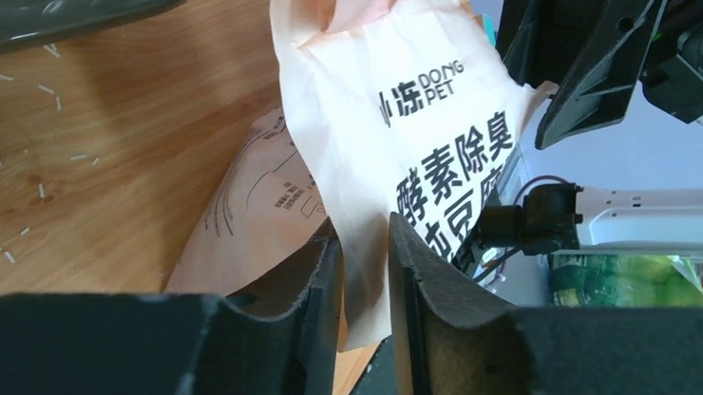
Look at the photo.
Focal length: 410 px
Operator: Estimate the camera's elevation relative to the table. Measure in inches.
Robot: The lens's height over the table is 9.9 inches.
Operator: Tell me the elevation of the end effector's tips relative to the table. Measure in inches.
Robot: To bring its tips level with the table, the hand must descend 6.3 inches.
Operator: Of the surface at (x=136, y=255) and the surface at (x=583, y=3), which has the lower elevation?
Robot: The one that's lower is the surface at (x=136, y=255).
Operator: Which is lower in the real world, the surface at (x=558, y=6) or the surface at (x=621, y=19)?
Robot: The one that's lower is the surface at (x=558, y=6).
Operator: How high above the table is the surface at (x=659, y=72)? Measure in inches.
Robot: Measured up from the table, the surface at (x=659, y=72) is at 10.0 inches.
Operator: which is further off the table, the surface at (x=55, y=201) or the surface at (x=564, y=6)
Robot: Of the surface at (x=55, y=201) and the surface at (x=564, y=6), the surface at (x=564, y=6) is higher.
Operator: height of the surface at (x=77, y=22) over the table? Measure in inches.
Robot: Measured up from the table, the surface at (x=77, y=22) is at 2.6 inches.
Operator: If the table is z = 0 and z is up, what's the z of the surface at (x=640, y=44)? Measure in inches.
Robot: Measured up from the table, the surface at (x=640, y=44) is at 9.7 inches.
